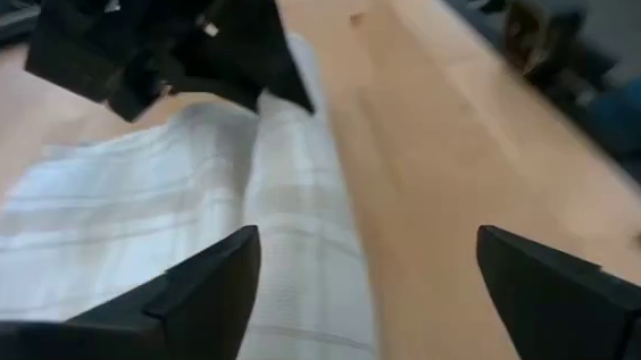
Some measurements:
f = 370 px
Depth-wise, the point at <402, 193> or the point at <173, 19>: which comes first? the point at <173, 19>
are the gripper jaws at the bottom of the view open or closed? they're open, with a wide gap between them.
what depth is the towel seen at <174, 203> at ~242 mm
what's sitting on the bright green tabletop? the tabletop is light brown, not green; a whitish cloth is on it
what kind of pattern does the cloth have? faint stripes
